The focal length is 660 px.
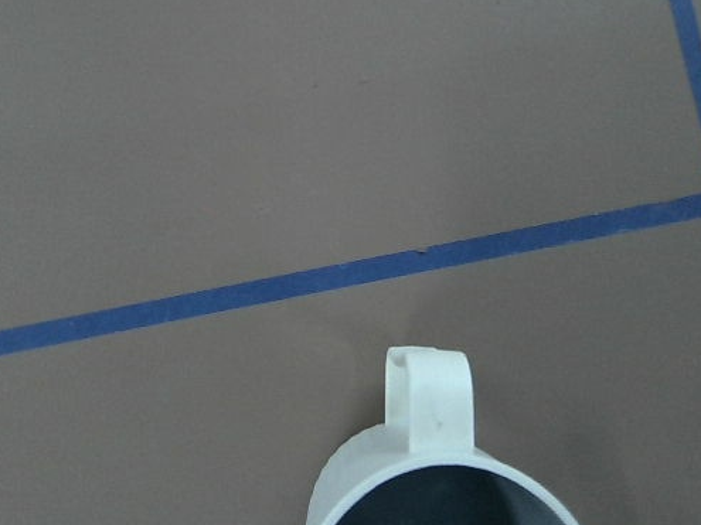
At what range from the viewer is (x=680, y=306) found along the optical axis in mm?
277

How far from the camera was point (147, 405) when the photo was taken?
0.26 metres

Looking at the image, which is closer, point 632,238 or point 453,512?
point 453,512

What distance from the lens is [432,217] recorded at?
277 mm

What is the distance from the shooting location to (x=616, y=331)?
0.901 feet

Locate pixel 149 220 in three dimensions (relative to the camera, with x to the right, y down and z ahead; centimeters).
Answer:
(-8.4, -1.8, 27.2)

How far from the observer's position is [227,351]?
26.8cm

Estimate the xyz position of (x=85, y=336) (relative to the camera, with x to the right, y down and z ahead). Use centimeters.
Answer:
(-10.8, 3.0, 26.6)

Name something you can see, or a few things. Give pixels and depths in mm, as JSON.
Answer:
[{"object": "cup", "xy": [443, 512], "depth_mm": 258}]

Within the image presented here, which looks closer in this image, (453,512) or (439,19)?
(453,512)

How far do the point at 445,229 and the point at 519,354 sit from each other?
0.06m

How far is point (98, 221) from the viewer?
271mm

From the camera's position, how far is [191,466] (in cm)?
26.2

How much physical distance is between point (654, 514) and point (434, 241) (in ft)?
0.46

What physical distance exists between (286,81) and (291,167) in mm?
38

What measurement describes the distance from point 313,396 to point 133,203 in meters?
0.11

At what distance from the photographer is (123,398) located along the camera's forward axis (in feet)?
0.87
